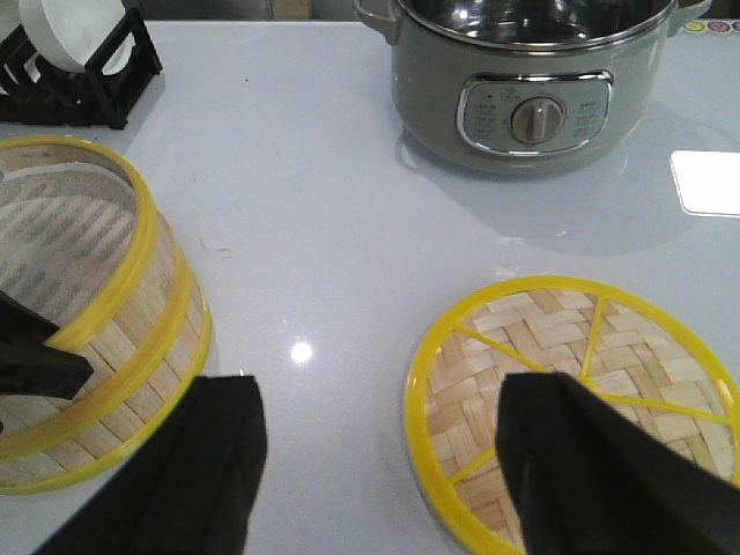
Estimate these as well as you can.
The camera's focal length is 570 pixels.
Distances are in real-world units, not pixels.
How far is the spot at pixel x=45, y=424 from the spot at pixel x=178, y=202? 0.265 m.
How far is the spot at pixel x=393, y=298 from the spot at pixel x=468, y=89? 0.178 m.
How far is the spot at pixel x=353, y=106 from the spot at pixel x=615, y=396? 0.407 m.
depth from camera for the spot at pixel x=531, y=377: 0.099 m.
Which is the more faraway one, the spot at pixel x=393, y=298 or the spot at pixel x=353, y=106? The spot at pixel x=353, y=106.
